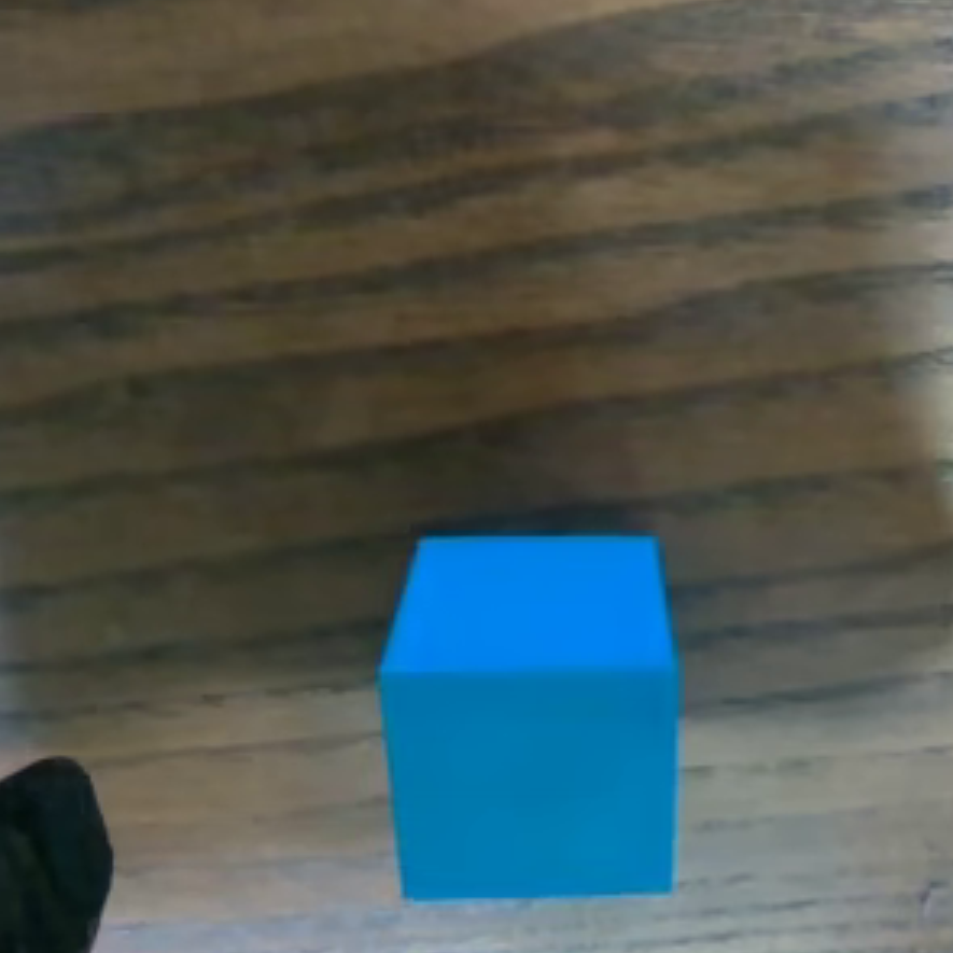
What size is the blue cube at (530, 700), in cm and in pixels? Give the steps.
Actual size ≈ 3.5 cm
Endpoints: (526, 536), (536, 895)
Size in pixels = √((536 − 526)² + (895 − 536)²) = 359 px
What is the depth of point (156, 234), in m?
0.099
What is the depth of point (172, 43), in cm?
9.3
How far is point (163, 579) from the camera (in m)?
0.112
